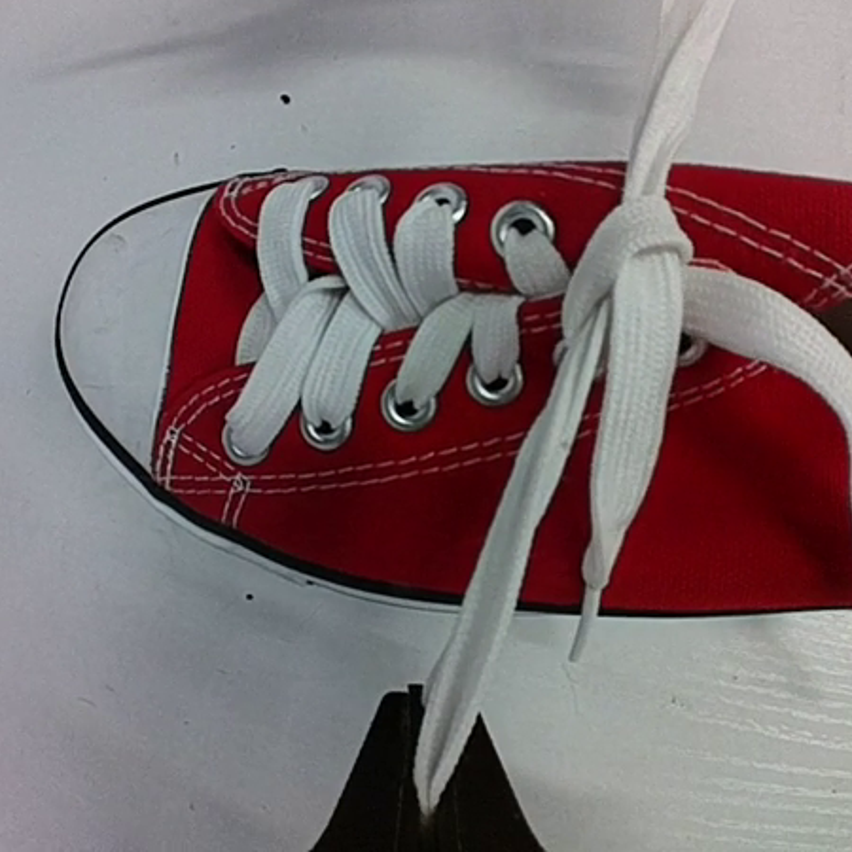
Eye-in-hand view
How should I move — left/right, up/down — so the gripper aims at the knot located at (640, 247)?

2.5 centimetres to the right, 7.0 centimetres up.

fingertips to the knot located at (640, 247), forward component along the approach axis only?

1.3 centimetres.

